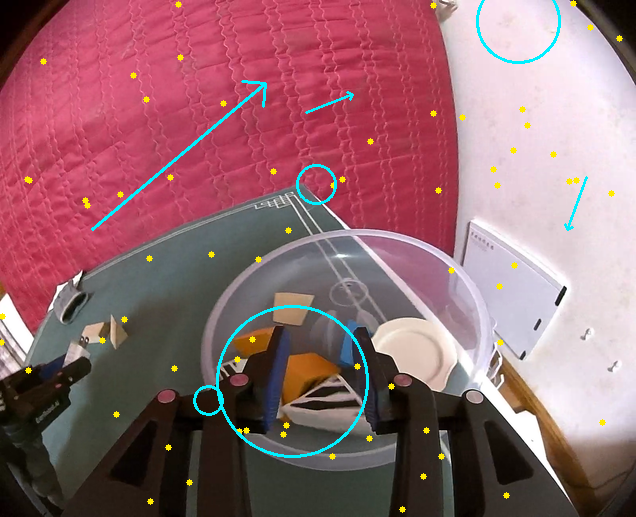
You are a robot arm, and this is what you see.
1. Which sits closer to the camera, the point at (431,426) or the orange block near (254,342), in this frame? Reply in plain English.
The nearer one is the point at (431,426).
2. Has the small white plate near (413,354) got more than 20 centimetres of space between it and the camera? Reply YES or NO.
NO
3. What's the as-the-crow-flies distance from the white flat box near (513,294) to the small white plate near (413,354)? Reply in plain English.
Around 68.2 centimetres, point to point.
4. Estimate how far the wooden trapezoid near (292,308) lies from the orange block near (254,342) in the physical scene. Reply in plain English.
~6.0 centimetres
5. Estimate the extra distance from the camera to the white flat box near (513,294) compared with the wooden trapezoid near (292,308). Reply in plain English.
About 35.6 centimetres further away.
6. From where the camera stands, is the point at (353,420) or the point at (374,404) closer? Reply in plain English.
The nearer one is the point at (374,404).
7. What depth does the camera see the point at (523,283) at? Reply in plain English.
The camera is 52.8 centimetres from the point at (523,283).
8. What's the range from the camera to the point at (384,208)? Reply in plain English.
Around 62.5 centimetres.
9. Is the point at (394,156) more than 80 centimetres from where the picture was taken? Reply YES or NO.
NO
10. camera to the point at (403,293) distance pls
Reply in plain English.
It's 22.4 centimetres away.
